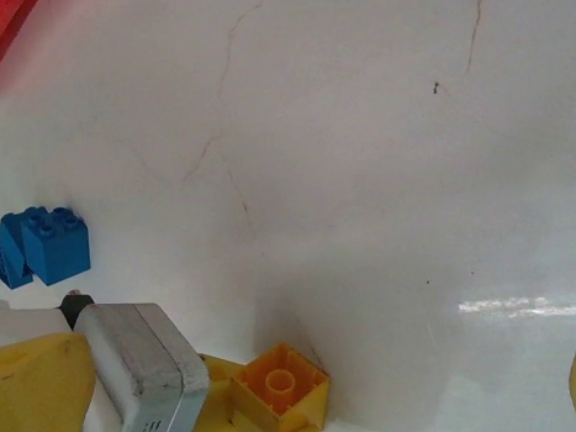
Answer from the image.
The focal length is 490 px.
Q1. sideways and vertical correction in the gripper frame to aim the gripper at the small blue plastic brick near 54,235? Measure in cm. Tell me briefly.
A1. The gripper should go 18.7 centimeters left and 10.5 centimeters down.

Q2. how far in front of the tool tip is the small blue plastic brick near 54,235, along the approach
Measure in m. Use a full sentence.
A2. The remaining forward travel before the fingers are even with the small blue plastic brick near 54,235 is 0.206 meters.

